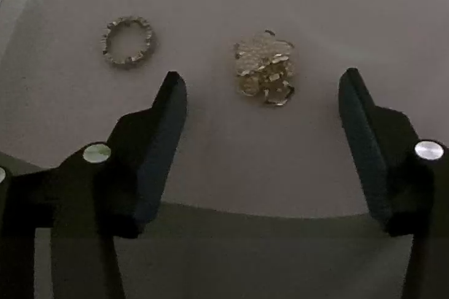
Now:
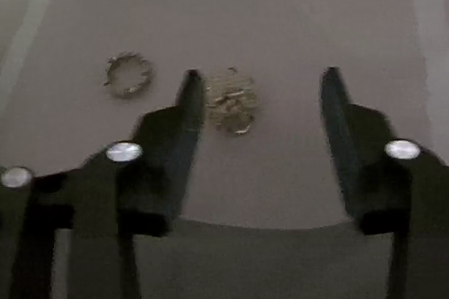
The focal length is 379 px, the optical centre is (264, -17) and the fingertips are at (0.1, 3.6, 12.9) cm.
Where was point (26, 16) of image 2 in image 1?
out of view
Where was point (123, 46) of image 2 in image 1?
[123, 10]
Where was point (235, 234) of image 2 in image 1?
[248, 221]
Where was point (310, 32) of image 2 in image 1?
out of view
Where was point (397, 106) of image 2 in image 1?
[434, 75]
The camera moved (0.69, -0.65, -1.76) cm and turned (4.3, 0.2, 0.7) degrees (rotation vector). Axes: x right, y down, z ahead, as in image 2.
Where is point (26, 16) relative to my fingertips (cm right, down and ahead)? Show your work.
Same point in image 1: out of view, so can't triangulate
Estimated depth ~ 18.3 cm
Right of the camera ~ -13.5 cm
Down from the camera ~ 1.8 cm
Offset = (right, down, depth) - fingertips = (-13.5, 1.8, 18.3) - (0.1, 3.6, 12.9) = (-13.6, -1.8, 5.4) cm
Between the fingers? no
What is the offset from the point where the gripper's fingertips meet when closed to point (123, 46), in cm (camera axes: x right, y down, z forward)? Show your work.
Same point in image 1: (123, 10)
Lens distortion: too large to triangulate
Estimated depth ~ 16.9 cm
Right of the camera ~ -6.7 cm
Down from the camera ~ 3.0 cm
Offset = (right, down, depth) - fingertips = (-6.7, 3.0, 16.9) - (0.1, 3.6, 12.9) = (-6.8, -0.6, 4.0) cm
Between the fingers? no
